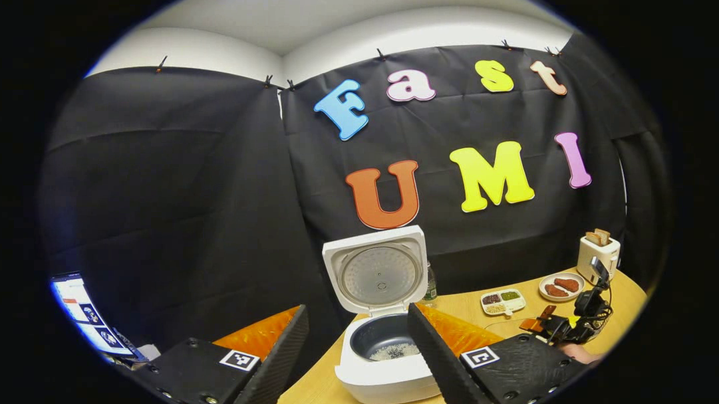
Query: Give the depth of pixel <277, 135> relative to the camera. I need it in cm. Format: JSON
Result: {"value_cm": 92.5}
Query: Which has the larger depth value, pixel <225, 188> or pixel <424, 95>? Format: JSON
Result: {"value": "pixel <424, 95>"}
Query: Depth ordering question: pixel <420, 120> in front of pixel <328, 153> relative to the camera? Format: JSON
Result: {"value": true}
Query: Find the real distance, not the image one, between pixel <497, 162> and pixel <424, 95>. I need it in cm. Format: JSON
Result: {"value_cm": 45.4}
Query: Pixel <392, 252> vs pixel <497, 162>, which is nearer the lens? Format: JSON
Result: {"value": "pixel <392, 252>"}
